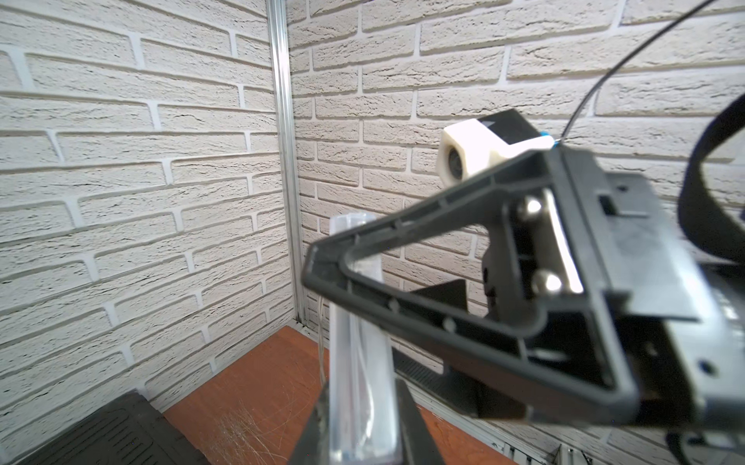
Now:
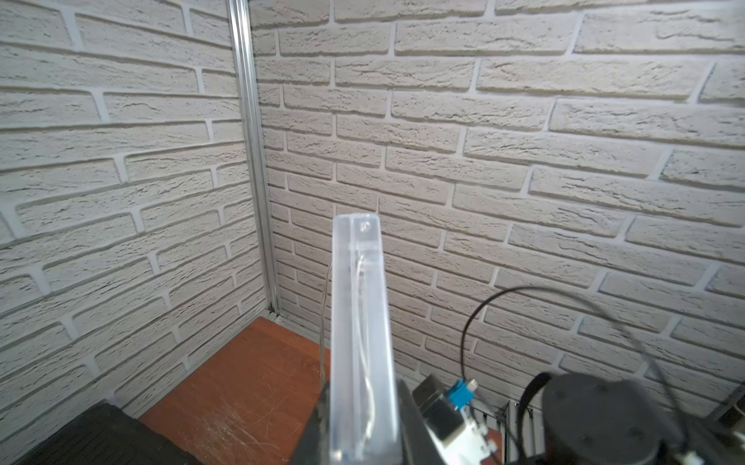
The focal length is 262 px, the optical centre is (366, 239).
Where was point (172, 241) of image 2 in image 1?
[208, 242]
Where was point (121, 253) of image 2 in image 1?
[161, 249]
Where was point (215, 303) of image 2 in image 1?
[243, 307]
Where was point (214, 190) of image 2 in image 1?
[249, 197]
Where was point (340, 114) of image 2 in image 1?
[367, 120]
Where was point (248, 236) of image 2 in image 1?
[279, 244]
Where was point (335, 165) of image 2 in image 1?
[362, 171]
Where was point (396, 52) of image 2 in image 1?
[421, 53]
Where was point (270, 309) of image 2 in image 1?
[297, 320]
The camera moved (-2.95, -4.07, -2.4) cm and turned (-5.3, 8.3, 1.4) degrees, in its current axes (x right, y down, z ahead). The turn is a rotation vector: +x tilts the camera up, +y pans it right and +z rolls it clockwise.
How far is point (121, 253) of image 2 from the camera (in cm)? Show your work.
In image 1: (161, 249)
Lens distortion: small
Corrected for the turn = (161, 249) rotated by (5.3, -8.3, -1.4) degrees = (92, 231)
Parallax in x = 92 − 121 = -29 px
Pixels from centre = 92 − 366 = -274 px
Depth = (focal length × move right − pixels from centre × move ahead) / parallax = (262 × (-2.95) − (-274) × (-2.4)) / (-29) = (-772.9 − 657.6) / (-29) = -1430.5 / (-29) = 49.3 cm
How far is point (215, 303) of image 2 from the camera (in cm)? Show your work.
In image 1: (243, 307)
Lens distortion: small
Corrected for the turn = (243, 307) rotated by (5.3, -8.3, -1.4) degrees = (198, 290)
Parallax in x = 198 − 215 = -17 px
Pixels from centre = 198 − 366 = -168 px
Depth = (focal length × move right − pixels from centre × move ahead) / parallax = (262 × (-2.95) − (-168) × (-2.4)) / (-17) = (-772.9 − 403.2) / (-17) = -1176.1 / (-17) = 69.2 cm
